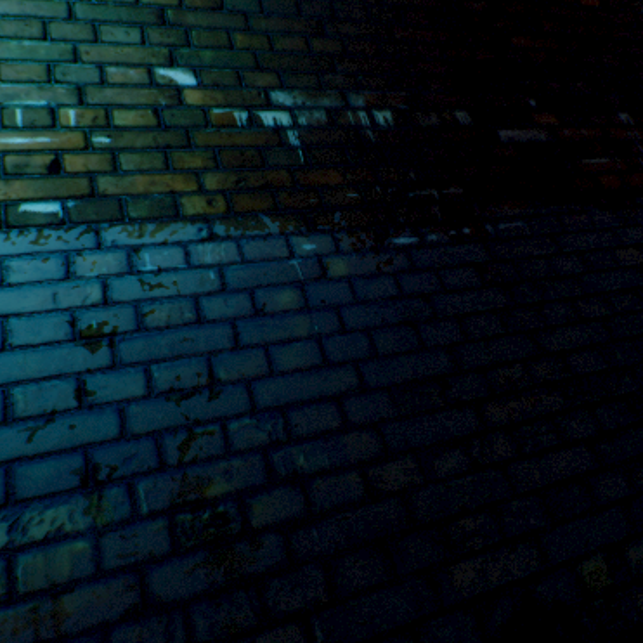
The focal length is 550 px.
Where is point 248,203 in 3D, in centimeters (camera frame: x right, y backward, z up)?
(-23, -177, 38)

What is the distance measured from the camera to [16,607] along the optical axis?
114 cm

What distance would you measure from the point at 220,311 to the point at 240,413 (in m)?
0.30

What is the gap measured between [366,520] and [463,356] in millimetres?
589

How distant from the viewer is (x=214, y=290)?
1.59 meters

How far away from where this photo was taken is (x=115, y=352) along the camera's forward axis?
1.44 m

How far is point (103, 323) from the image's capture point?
1467 mm

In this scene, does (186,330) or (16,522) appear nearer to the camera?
(16,522)

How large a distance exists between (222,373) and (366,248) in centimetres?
64

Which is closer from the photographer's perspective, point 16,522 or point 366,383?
point 16,522

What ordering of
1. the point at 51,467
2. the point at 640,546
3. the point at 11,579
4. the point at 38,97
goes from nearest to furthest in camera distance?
the point at 11,579 → the point at 51,467 → the point at 640,546 → the point at 38,97

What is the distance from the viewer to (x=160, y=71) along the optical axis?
6.31 ft

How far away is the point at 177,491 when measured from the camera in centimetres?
131

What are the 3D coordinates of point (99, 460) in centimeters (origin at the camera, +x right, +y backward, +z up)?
(-50, -130, -31)

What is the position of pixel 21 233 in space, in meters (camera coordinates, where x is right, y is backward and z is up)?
(-0.82, -1.54, 0.25)

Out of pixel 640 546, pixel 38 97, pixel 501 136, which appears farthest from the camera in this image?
pixel 501 136

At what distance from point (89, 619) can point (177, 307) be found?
74 centimetres

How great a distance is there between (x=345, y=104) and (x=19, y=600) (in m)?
1.82

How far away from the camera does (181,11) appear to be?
204 cm

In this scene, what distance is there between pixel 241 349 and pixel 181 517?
1.47ft

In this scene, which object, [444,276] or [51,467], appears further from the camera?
[444,276]

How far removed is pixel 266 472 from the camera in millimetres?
1376

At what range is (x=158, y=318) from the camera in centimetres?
151
